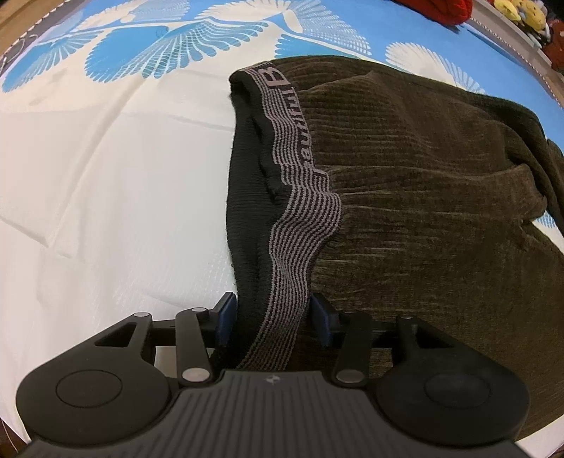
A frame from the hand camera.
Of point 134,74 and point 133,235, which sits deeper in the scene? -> point 134,74
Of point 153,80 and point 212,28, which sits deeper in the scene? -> point 212,28
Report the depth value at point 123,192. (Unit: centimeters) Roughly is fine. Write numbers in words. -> eighteen centimetres
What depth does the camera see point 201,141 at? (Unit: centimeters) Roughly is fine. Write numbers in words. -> twenty-one centimetres
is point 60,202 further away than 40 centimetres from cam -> no
